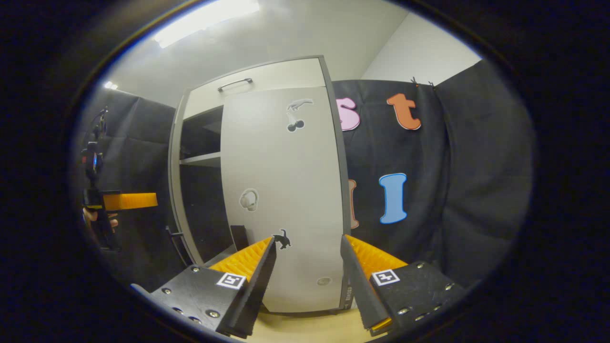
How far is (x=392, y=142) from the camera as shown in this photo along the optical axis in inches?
25.98

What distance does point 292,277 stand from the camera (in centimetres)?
29.5

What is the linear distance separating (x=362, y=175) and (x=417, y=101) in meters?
0.598

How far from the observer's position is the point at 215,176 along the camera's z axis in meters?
0.609

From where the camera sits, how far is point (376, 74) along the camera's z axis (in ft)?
3.726

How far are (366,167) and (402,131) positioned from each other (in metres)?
0.298

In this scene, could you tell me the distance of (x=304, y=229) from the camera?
0.293 meters

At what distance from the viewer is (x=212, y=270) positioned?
66mm

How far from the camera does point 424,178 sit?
0.600 meters

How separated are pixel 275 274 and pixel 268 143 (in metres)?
0.348

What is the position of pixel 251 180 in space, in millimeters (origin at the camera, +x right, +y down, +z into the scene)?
(-112, 13, 297)

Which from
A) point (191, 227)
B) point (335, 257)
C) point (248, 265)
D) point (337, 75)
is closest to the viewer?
point (248, 265)

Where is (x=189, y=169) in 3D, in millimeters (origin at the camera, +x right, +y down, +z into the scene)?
(-426, -23, 439)

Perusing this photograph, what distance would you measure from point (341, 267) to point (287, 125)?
1.250ft

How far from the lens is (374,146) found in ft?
2.283

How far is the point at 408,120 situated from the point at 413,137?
110mm

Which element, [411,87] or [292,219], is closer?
[292,219]

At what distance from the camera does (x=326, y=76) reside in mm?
332

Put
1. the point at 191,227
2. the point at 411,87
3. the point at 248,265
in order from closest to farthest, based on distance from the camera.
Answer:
1. the point at 248,265
2. the point at 191,227
3. the point at 411,87

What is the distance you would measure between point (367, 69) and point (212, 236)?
7.294 ft

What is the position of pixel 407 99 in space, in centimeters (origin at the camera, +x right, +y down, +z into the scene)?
(56.1, -47.5, 60.9)

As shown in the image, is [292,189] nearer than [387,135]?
Yes

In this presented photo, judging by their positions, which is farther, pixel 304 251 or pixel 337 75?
pixel 337 75
